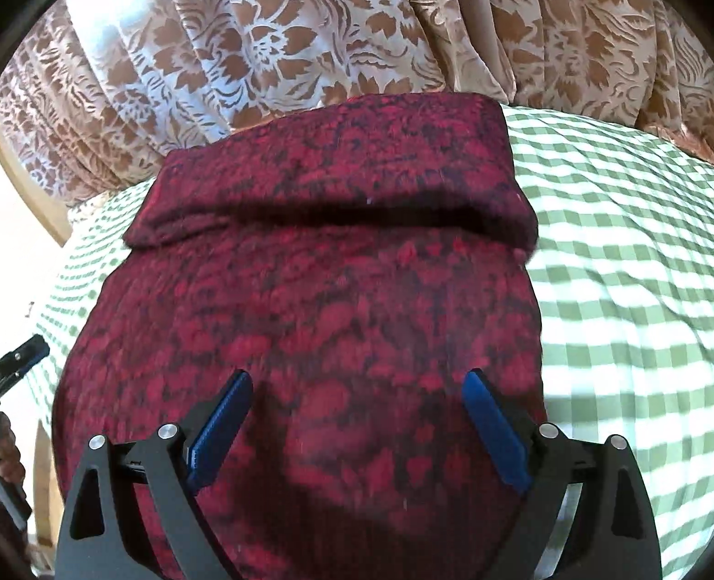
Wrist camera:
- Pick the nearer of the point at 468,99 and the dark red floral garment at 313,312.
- The dark red floral garment at 313,312, I think.
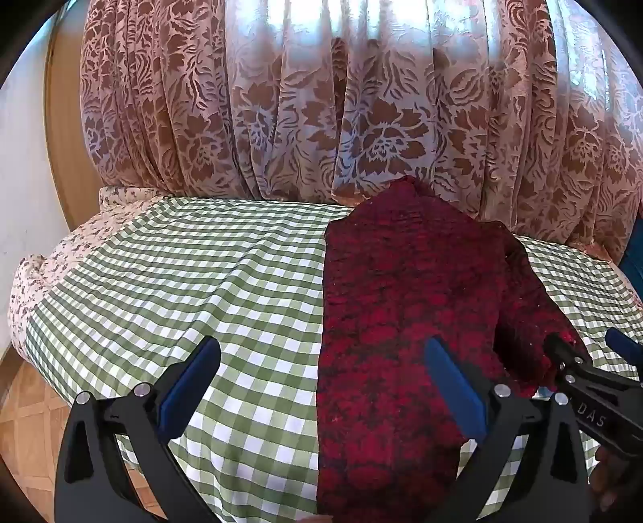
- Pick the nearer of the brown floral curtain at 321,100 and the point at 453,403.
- The point at 453,403, I think.
